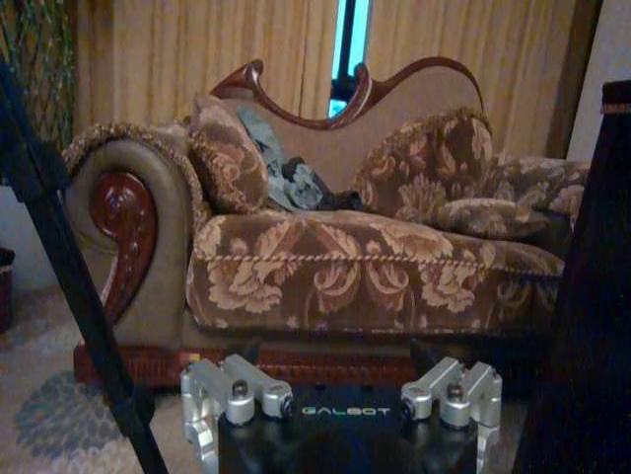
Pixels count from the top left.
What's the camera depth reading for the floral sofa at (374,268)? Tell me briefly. Depth: 3.0 feet.
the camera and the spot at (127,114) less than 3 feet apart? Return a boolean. false
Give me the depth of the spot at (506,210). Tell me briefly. About 4.1 feet.
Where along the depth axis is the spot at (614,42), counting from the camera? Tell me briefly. The spot at (614,42) sits about 7.7 feet away.
